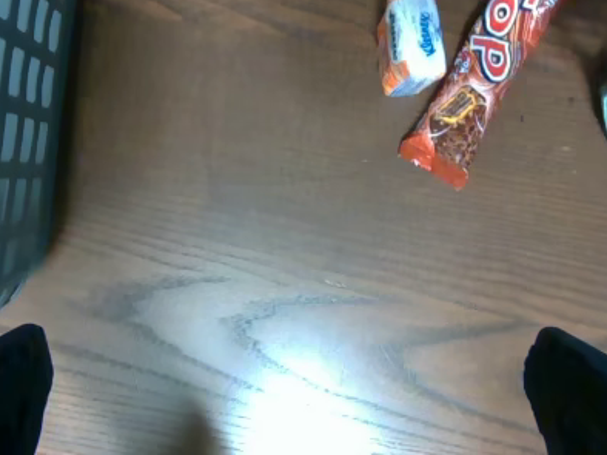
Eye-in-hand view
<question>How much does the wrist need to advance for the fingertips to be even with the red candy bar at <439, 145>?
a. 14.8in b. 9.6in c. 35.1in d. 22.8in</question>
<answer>b.</answer>
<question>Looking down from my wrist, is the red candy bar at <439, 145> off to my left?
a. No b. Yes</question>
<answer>a.</answer>
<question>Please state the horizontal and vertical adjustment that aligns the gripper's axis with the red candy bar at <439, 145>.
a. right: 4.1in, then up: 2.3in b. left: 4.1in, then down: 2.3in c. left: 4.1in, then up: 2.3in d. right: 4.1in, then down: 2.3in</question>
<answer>d.</answer>
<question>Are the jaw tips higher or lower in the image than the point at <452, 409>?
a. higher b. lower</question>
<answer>a.</answer>
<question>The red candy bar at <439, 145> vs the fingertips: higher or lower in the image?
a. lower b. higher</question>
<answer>b.</answer>
